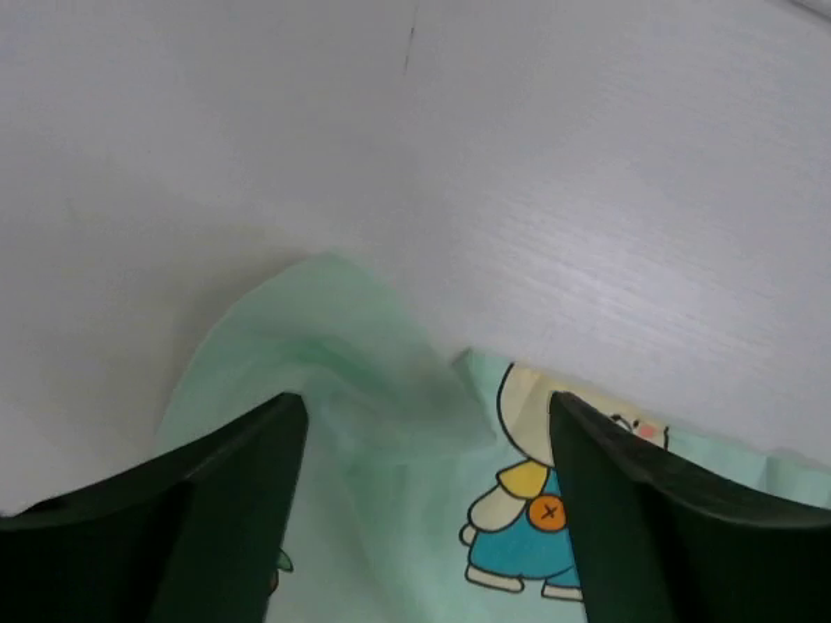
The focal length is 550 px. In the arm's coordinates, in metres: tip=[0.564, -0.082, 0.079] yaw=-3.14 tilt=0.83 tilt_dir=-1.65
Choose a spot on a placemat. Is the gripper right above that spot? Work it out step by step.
Placemat: pixel (359, 350)
Where the gripper would land: (415, 378)
Offset right in the picture ≈ -0.020 m
Offset up in the picture ≈ 0.010 m
Picture right, in the arm's axes = (cos(yaw), sin(yaw)) = (cos(-3.14), sin(-3.14)) = (-1.000, -0.002)
Picture up, in the arm's axes = (-sin(yaw), cos(yaw)) = (0.002, -1.000)
Move = offset right · picture right + offset up · picture up = -0.020 · (-1.000, -0.002) + 0.010 · (0.002, -1.000) = (0.020, -0.010) m
Goal = tip + move = (0.564, -0.082) + (0.020, -0.010) = (0.584, -0.092) m
Length of the move = √(0.020² + (-0.010)²) = 0.022 m
Lined up (within 0.02 m)? 0.022 ≥ 0.02, so no
